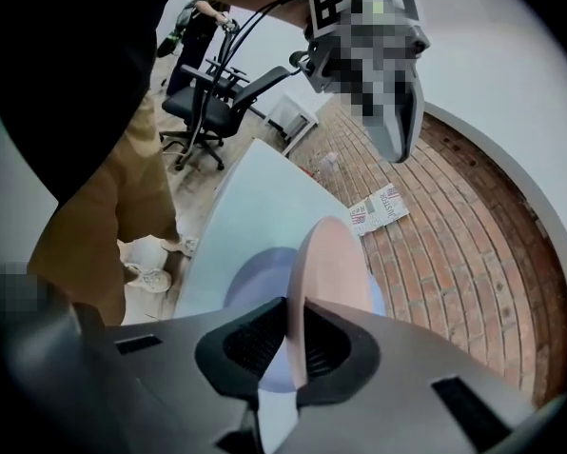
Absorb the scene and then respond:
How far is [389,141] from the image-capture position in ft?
0.339

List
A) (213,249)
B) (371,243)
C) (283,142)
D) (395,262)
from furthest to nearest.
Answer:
(283,142), (371,243), (395,262), (213,249)

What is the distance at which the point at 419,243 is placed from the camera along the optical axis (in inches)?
17.12

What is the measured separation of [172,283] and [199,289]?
0.830 meters

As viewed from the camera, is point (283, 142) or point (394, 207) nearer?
point (394, 207)

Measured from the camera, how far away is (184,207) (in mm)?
982

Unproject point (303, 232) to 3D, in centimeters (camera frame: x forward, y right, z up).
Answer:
(39.8, 5.4, -1.6)

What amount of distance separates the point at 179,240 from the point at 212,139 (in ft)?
3.664

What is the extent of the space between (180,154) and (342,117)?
1707 mm

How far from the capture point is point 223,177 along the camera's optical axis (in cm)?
132.9

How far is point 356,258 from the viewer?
20.2 cm

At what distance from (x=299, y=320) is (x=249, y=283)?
172 millimetres

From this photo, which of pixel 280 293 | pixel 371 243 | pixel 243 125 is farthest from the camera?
pixel 243 125

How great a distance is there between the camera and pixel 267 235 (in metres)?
0.320

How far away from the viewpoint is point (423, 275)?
0.379m

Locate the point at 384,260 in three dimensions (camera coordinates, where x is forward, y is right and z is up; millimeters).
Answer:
(533, 433, -144)

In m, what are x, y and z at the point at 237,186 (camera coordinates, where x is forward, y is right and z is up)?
(0.326, -0.108, 0.095)

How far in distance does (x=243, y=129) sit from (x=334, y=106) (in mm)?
1418

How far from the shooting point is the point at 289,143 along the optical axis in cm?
261.2

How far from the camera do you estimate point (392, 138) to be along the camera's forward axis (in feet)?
0.330

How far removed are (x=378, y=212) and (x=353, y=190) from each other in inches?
11.39

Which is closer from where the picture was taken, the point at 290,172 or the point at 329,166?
the point at 290,172

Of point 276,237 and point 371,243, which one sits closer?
point 276,237
